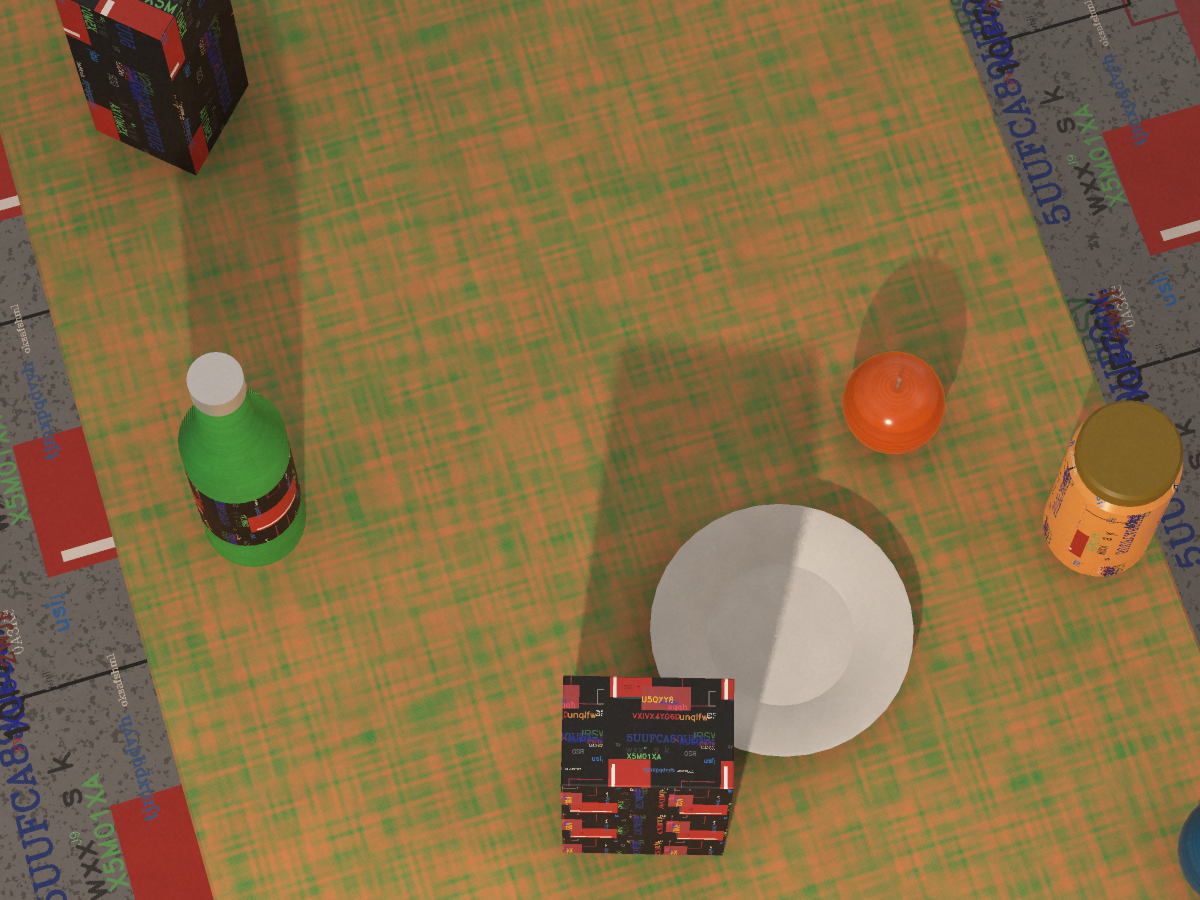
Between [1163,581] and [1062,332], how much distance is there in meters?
0.165

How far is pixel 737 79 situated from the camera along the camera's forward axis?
6.960 ft

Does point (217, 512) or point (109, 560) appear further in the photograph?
point (109, 560)

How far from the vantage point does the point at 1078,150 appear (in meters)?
2.960

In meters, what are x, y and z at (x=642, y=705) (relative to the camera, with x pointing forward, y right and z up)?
(1.823, 0.023, -0.136)

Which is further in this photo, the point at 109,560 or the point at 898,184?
the point at 109,560

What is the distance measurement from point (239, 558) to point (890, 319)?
1.365 feet

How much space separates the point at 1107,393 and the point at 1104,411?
3.262 feet

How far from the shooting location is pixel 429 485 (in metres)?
2.031

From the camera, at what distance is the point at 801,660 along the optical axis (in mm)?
1991

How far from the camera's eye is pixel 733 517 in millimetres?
2008

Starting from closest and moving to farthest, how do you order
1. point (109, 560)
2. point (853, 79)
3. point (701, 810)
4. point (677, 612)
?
point (701, 810), point (677, 612), point (853, 79), point (109, 560)

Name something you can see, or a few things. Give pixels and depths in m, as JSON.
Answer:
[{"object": "bottle", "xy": [239, 465], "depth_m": 1.869}, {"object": "jar", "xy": [1113, 488], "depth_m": 1.886}]

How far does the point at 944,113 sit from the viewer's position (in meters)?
2.114

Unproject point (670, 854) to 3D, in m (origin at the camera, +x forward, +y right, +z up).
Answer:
(1.955, 0.040, -0.231)

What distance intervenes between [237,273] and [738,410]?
31.5cm

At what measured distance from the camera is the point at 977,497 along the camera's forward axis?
203.0 centimetres

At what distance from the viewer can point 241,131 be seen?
2.108m
